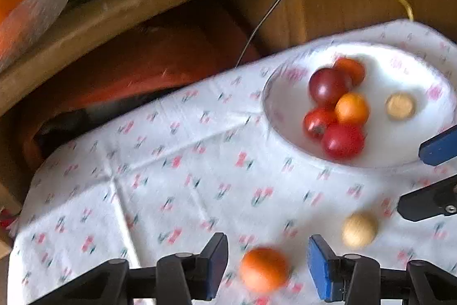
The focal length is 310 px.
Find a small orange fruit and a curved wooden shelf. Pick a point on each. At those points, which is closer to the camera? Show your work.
Small orange fruit: at (264, 268), depth ≈ 17.9 cm
Curved wooden shelf: at (109, 6), depth ≈ 21.8 cm
Comparison: 17.9 < 21.8
Closer: small orange fruit
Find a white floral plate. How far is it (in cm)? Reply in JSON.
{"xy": [406, 141], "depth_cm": 24.9}
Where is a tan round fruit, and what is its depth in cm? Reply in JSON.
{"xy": [359, 231], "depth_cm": 19.3}
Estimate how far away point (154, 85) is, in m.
0.317
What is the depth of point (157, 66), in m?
0.321
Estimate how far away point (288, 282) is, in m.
0.194
